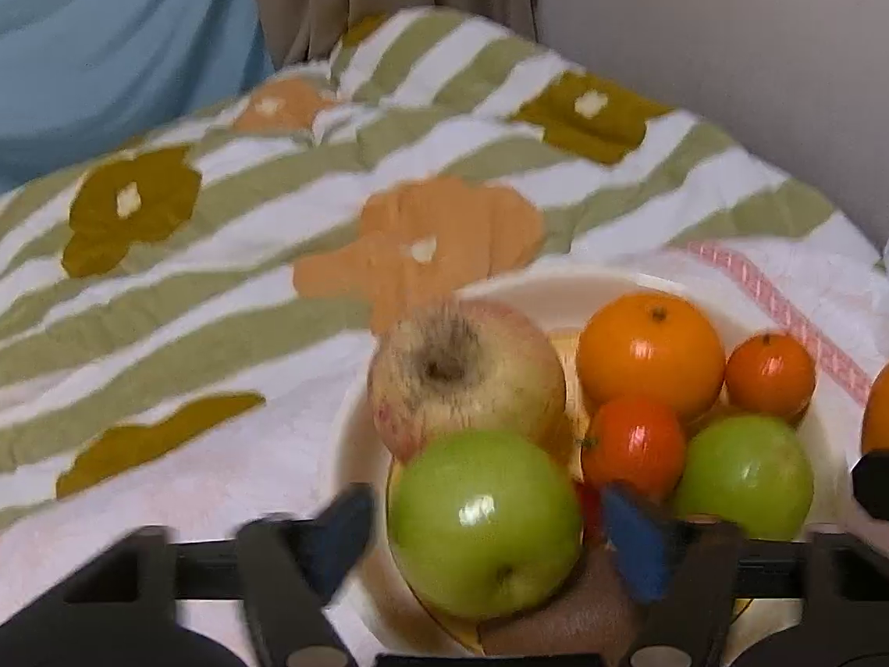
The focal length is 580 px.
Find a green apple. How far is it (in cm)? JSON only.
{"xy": [484, 519], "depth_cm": 14.2}
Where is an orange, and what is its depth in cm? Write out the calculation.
Location: (648, 343)
Opposite edges: (578, 340), (724, 365)
Size in pixels = sqrt((724 - 578)^2 + (365 - 340)^2) = 148 px
Physical size ≈ 5.9 cm
Depth = focal length * physical size / size in pixels = 580 * 5.9 / 148 = 23.1 cm
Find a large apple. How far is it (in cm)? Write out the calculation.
Location: (471, 364)
Opposite edges: (368, 390), (559, 363)
Size in pixels = sqrt((559 - 368)^2 + (390 - 363)^2) = 193 px
Physical size ≈ 6.8 cm
Depth = focal length * physical size / size in pixels = 580 * 6.8 / 193 = 20.4 cm
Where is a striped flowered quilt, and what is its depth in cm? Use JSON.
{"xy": [115, 308], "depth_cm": 59.9}
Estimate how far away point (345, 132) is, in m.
0.760
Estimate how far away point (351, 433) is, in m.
0.222
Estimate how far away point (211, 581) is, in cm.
9.1
